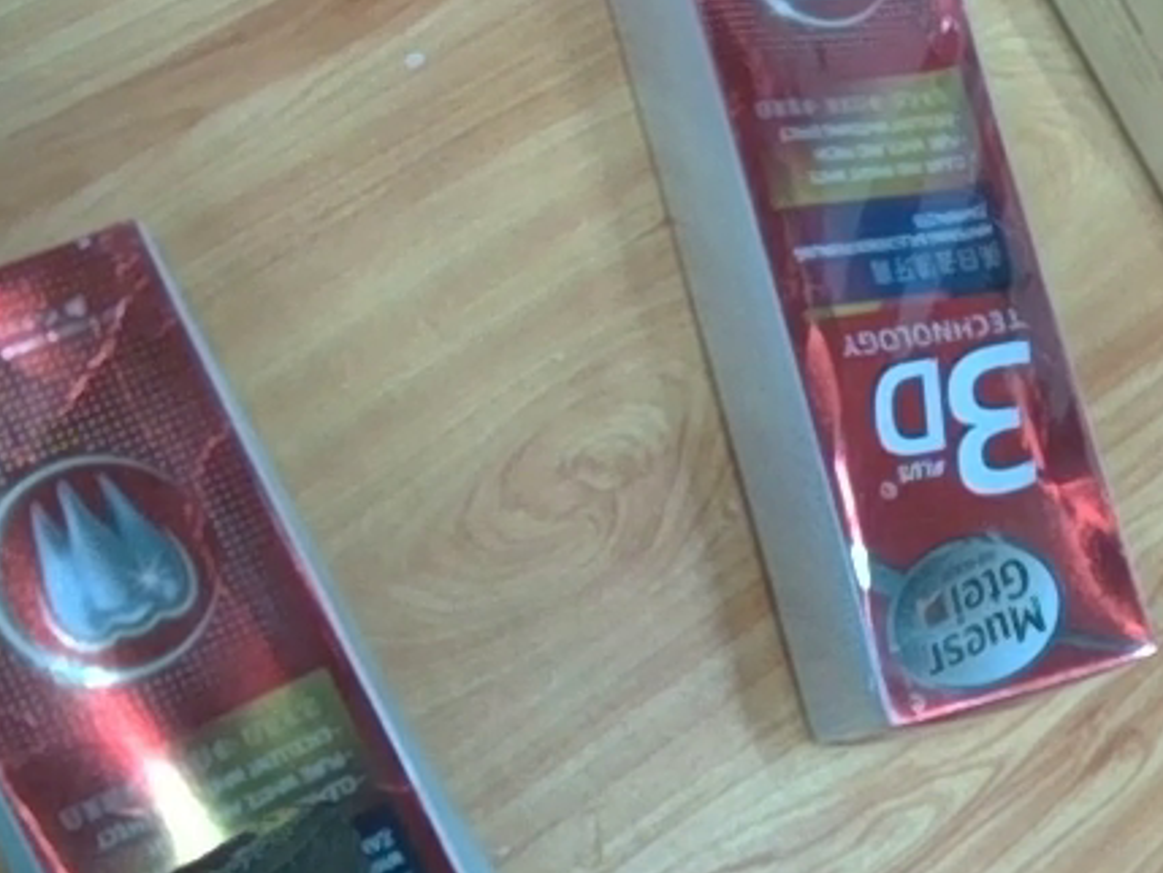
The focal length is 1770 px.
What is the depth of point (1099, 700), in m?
0.370
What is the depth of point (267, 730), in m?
0.272
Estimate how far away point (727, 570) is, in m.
0.345
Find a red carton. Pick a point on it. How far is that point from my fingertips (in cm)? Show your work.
Where the fingertips would meet: pixel (832, 865), depth ~ 14.9 cm
Red carton: pixel (931, 511), depth ~ 31.8 cm
Ahead = object depth - fingertip depth = 31.8 - 14.9 = 16.9 cm
Right of the fingertips ~ 1.7 cm
Down from the fingertips ~ -4.2 cm
Straight-line distance = sqrt(ahead**2 + right**2 + down**2) = sqrt(16.9**2 + 1.7**2 + (-4.2)**2) = 17.5 cm
